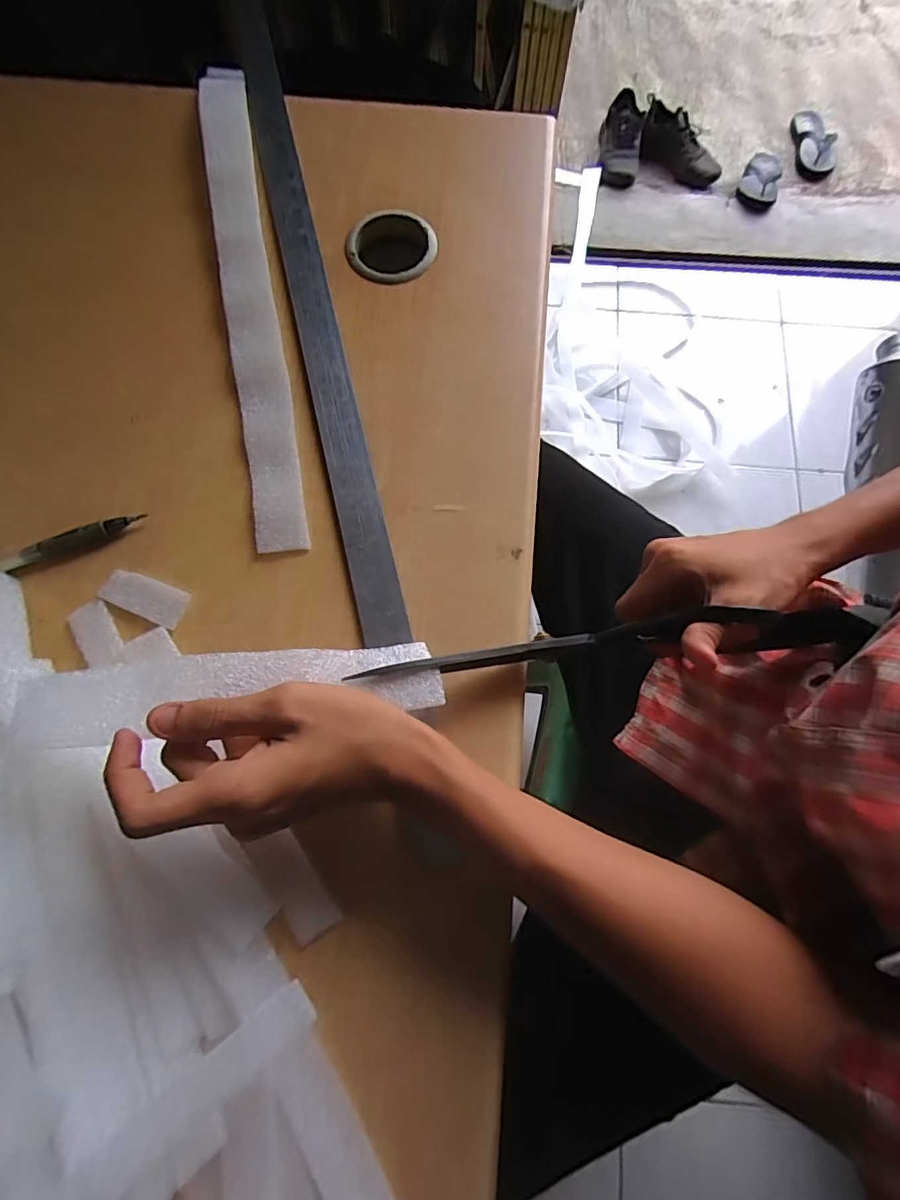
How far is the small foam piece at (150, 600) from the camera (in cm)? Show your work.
Endpoints: (106, 580), (184, 614)
Physical span: about 5.3 cm
Span in the image = sqrt((184 - 106)^2 + (614 - 580)^2) = 85 px
Focal length: about 530 px
Distance = focal length * physical span / span in the image = 530 * 5.3 / 85 = 33.0 cm
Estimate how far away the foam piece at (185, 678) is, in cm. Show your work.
Endpoints: (11, 720), (437, 675)
Physical span: about 21.5 cm
Span in the image = sqrt((437 - 11)^2 + (720 - 675)^2) = 428 px
Distance = focal length * physical span / span in the image = 530 * 21.5 / 428 = 26.6 cm
